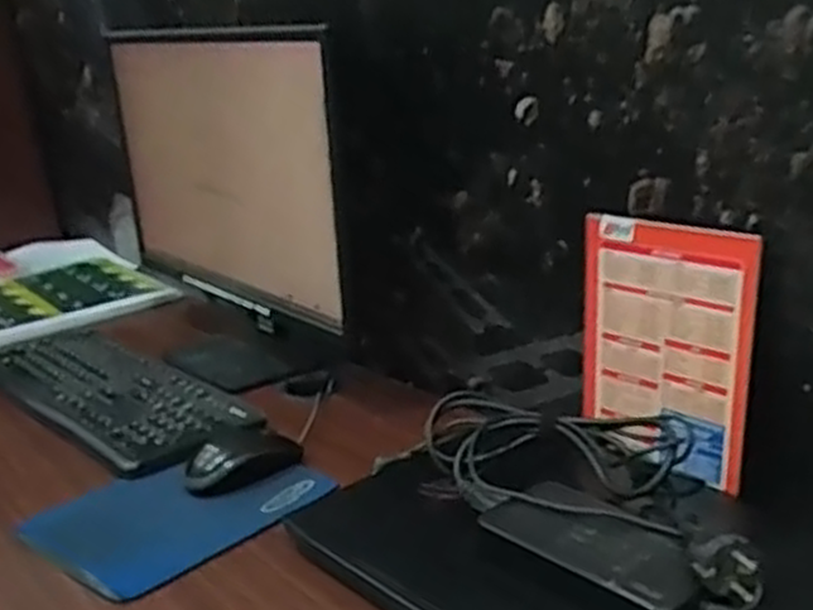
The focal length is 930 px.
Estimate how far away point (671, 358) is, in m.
0.708
